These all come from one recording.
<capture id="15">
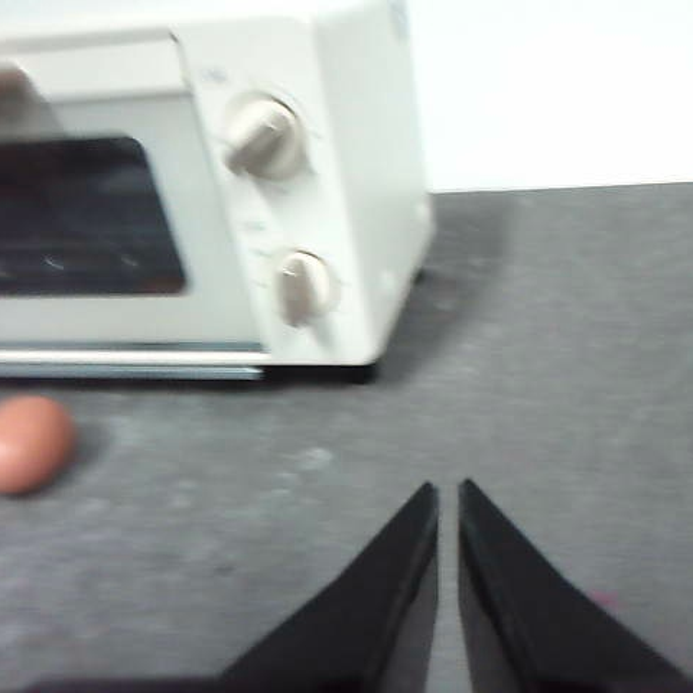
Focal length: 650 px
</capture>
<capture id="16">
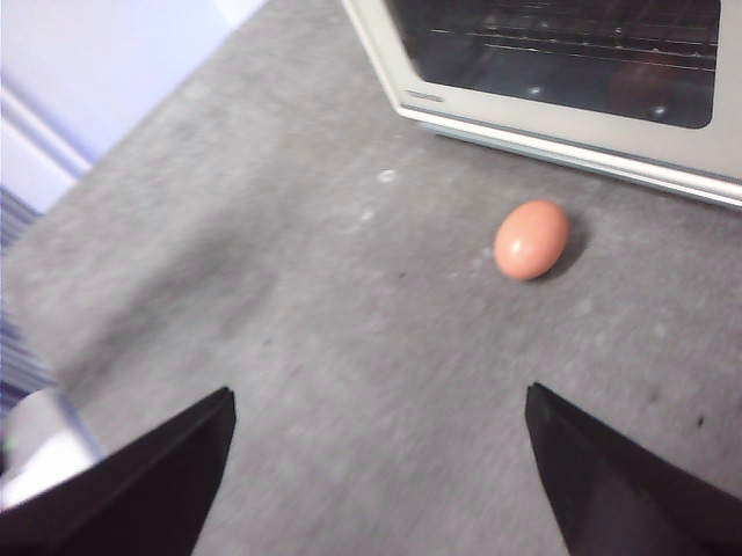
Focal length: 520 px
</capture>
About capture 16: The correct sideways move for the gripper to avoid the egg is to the left.
